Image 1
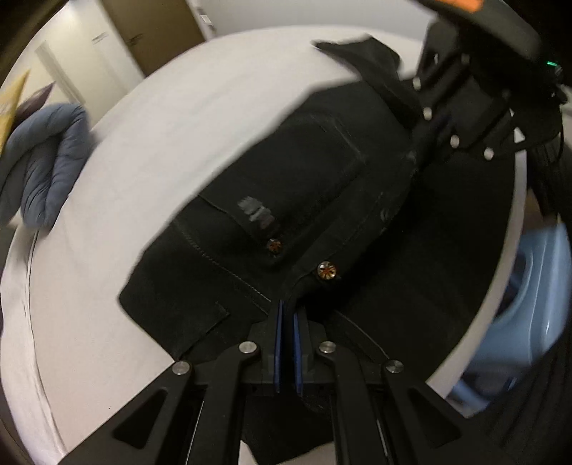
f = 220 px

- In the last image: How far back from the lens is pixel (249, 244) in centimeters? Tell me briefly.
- About 16.4cm from the camera.
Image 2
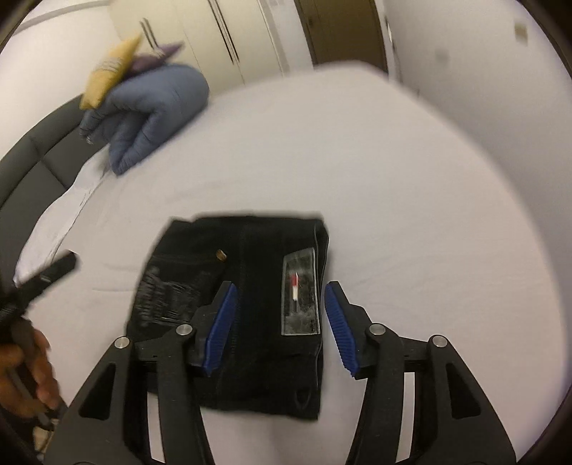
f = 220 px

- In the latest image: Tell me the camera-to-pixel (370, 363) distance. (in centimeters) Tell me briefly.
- 6.6cm or so.
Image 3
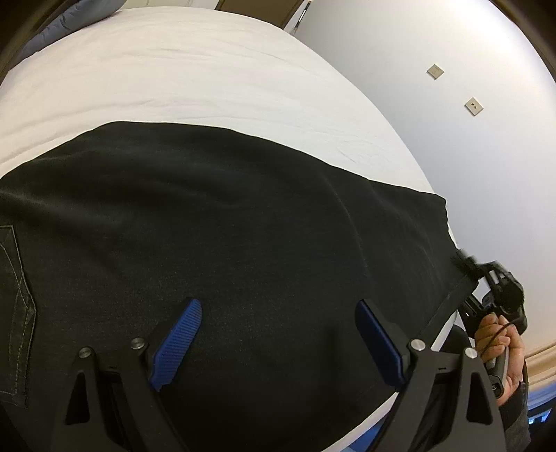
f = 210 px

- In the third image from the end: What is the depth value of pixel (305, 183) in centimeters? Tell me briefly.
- Roughly 17.1cm from the viewpoint.
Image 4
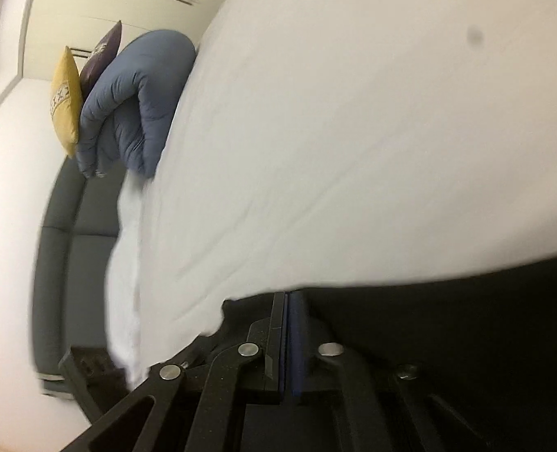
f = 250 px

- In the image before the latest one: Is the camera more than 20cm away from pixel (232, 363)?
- No.
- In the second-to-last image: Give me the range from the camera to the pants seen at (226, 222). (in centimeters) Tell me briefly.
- Somewhere near 15.0cm.
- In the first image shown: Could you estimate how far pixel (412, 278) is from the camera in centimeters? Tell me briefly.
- Estimated at 15.5cm.
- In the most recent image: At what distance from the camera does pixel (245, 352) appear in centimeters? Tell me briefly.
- 7.8cm from the camera.
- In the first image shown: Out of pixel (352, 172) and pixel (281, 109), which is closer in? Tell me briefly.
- The nearer one is pixel (352, 172).
